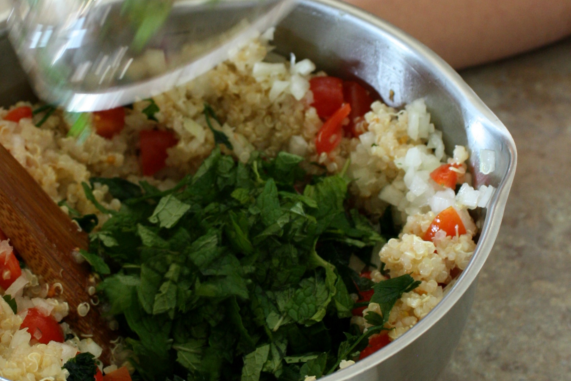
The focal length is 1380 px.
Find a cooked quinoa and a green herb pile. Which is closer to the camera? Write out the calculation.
Cooked quinoa: pixel (249, 127), depth ~ 54.6 cm
Green herb pile: pixel (237, 276), depth ~ 47.5 cm
Compare the depths: 47.5 < 54.6
Closer to the camera: green herb pile
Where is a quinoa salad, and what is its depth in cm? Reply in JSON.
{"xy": [202, 238], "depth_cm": 48.5}
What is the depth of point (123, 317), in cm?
49.2
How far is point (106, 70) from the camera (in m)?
0.397
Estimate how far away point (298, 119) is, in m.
0.540
